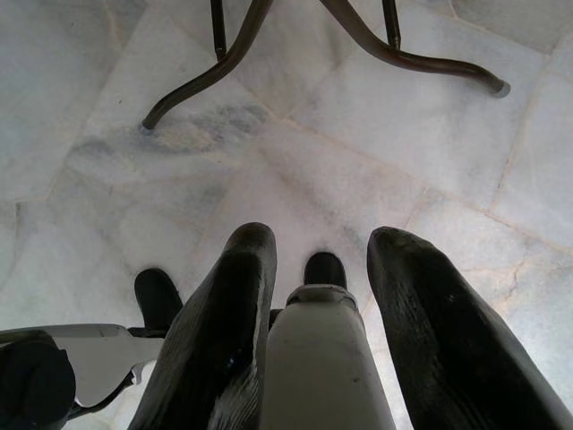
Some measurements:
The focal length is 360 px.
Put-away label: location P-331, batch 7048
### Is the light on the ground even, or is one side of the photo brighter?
Brighter towards the lower right

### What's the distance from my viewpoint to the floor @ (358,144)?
It's 25.4 inches away.

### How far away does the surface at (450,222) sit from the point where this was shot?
Around 24.2 inches.

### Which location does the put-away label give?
P-331

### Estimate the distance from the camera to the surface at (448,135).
About 24.8 inches from the camera.

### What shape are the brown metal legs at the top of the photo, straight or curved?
Curved, flaring outwards

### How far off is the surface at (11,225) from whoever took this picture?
That's 28.2 inches.

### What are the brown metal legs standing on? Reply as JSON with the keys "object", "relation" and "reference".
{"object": "brown metal legs", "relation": "on", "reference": "stone-tiled floor"}

